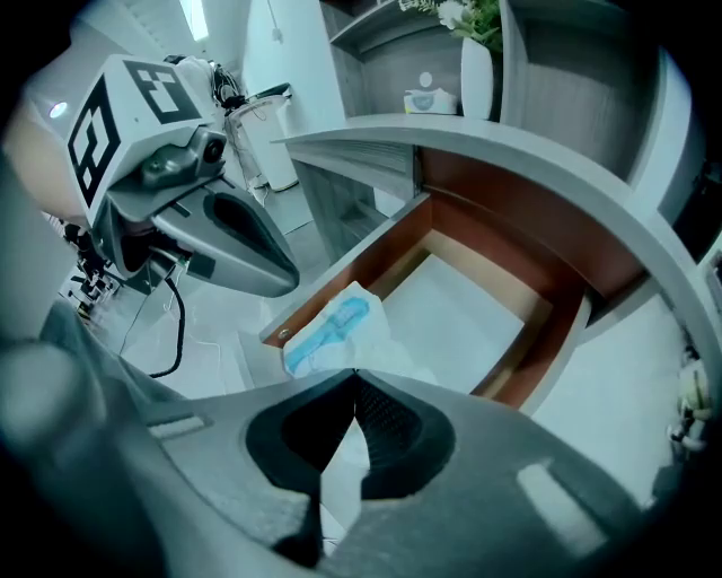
Measured from the camera, pixel (436,364) is 5.2 inches away.
For the wrapper located at (329,331) versus the drawer located at (372,250), the deeper object is the drawer.
The wrapper located at (329,331) and the drawer located at (372,250) are 3.4 inches apart.
Comparing pixel (211,317) and pixel (472,190), the more distant object is pixel (211,317).
The distance from the camera to pixel (263,247) comes out to 4.8 inches.
In the real scene, pixel (472,190) and pixel (428,291) are separated by 4.1 inches, point to point.
The range from the camera to pixel (307,145) is 13.3 inches.
